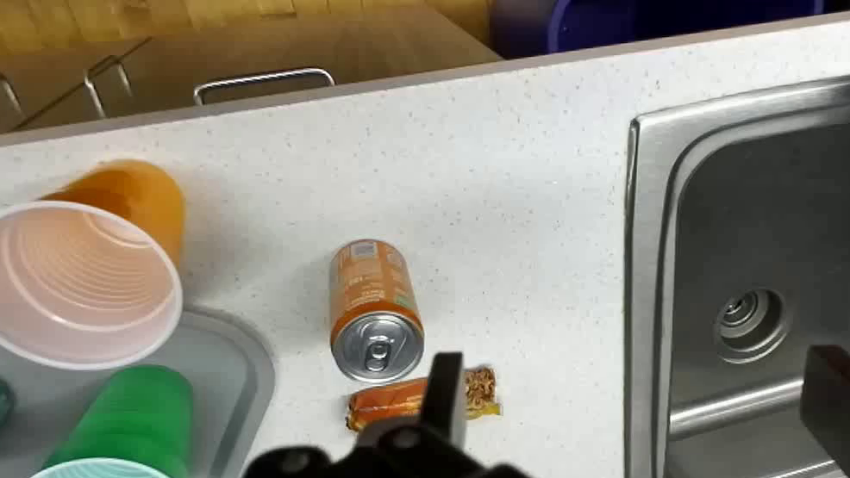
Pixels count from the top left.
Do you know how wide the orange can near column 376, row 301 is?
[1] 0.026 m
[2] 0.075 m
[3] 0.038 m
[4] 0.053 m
4
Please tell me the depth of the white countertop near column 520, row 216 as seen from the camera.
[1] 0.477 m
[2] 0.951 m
1
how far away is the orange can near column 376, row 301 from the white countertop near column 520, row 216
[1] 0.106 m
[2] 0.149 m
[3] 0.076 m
2
